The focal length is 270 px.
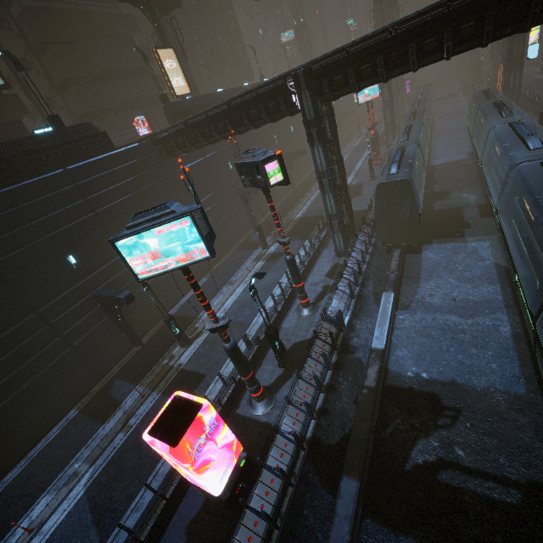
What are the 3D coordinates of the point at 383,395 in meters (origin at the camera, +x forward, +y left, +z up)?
(12.09, -5.00, -5.53)

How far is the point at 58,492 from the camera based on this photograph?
39.9ft

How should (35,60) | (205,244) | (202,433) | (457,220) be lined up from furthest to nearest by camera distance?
(35,60) → (457,220) → (202,433) → (205,244)

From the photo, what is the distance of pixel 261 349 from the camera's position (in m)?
14.8

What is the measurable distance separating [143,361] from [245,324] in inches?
285

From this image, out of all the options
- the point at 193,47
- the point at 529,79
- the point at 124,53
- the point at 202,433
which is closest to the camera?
the point at 202,433

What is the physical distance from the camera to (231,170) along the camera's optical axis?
1156 inches

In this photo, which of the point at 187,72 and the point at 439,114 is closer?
the point at 187,72

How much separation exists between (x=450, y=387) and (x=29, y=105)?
154 ft

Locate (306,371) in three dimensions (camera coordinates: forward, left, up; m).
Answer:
(12.34, -1.60, -4.53)

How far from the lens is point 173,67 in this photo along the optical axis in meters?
28.4

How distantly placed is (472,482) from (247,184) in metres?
14.4

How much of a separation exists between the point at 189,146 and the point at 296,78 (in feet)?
30.0

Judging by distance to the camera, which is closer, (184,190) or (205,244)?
(205,244)

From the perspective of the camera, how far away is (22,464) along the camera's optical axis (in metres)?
14.2

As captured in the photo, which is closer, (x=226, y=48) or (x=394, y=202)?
(x=394, y=202)

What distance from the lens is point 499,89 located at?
4212 cm

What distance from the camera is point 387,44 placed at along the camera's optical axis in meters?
12.1

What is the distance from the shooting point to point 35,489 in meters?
12.7

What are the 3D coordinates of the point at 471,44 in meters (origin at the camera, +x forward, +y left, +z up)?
(11.37, -8.37, 9.50)

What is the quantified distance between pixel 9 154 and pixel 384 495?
2360cm

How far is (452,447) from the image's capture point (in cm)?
977

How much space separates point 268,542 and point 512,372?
11.2m
